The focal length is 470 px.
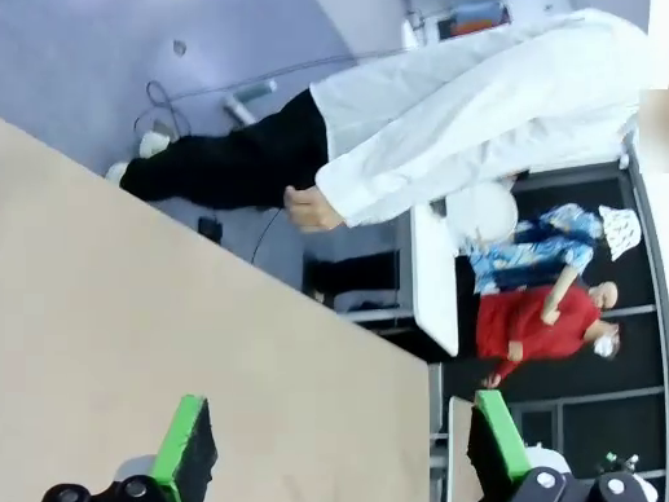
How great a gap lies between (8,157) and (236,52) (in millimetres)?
1970

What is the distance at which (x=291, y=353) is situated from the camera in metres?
0.595

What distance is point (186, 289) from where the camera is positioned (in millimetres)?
439

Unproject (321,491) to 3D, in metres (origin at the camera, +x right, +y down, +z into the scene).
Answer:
(-0.019, 0.339, 0.606)

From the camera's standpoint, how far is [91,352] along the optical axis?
32.4cm

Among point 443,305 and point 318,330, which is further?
point 443,305

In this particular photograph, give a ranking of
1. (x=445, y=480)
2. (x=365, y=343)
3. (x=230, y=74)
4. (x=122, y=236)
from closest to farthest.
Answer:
(x=122, y=236)
(x=365, y=343)
(x=445, y=480)
(x=230, y=74)

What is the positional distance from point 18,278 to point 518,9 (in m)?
5.964

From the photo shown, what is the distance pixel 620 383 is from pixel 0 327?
4.730m

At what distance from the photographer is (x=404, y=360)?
1.034m

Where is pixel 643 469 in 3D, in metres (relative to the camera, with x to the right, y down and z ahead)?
(2.871, 1.975, 3.344)

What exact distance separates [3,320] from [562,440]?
15.109ft

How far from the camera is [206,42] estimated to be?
6.006 ft

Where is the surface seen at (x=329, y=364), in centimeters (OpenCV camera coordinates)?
(-0.8, 16.8, 68.6)

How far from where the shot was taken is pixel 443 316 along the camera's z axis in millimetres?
1463

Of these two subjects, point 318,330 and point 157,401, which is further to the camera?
point 318,330

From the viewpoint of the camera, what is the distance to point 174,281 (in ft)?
1.392

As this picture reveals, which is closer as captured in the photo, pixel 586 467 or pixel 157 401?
pixel 157 401

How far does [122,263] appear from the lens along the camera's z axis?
368 millimetres

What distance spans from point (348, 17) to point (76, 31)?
283.2cm

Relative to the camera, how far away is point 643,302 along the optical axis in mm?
3936

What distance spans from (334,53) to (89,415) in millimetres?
3267

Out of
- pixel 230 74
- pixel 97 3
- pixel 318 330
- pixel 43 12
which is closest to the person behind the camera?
pixel 318 330
